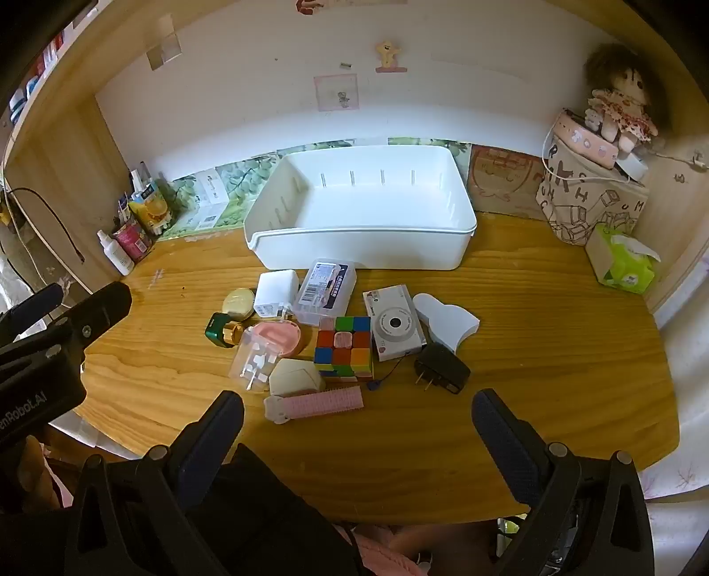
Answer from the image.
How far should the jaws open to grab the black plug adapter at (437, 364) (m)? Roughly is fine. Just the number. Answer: 0.04
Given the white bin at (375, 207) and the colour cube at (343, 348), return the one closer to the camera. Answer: colour cube
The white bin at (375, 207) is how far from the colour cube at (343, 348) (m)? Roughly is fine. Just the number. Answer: 0.30
